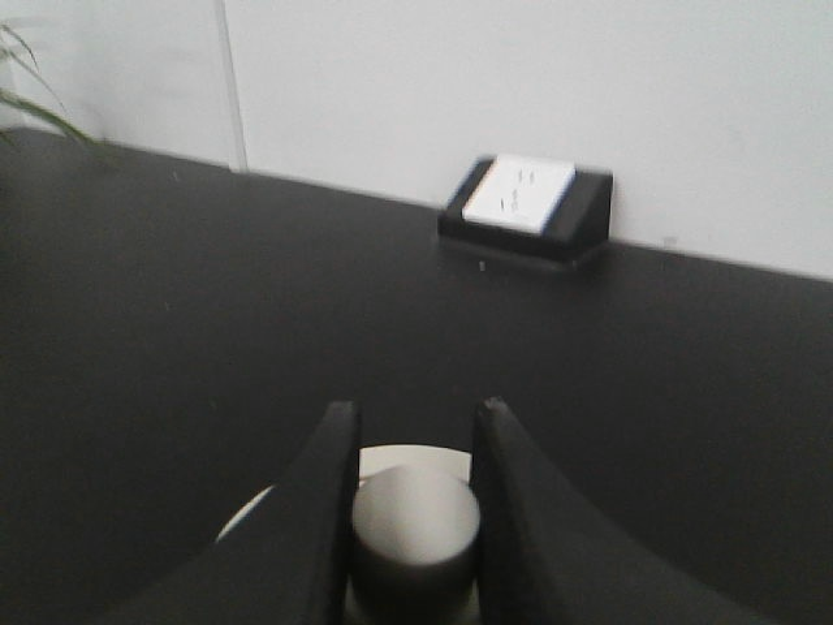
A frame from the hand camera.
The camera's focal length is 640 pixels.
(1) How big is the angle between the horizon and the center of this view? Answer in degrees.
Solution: around 27°
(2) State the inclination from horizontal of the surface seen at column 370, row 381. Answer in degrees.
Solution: around 0°
